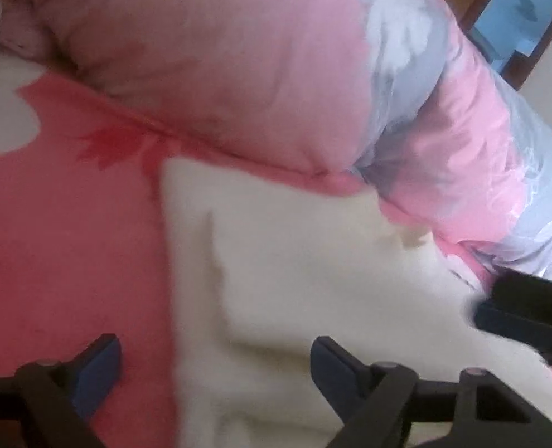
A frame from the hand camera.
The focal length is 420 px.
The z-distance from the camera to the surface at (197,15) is 26.8 centimeters.
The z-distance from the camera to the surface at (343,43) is 34.6 centimeters.
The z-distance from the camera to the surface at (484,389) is 8.7 centimeters.
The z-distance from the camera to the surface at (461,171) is 48.4 centimeters.
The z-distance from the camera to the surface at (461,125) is 45.0 centimeters.
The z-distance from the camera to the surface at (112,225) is 20.5 centimeters.
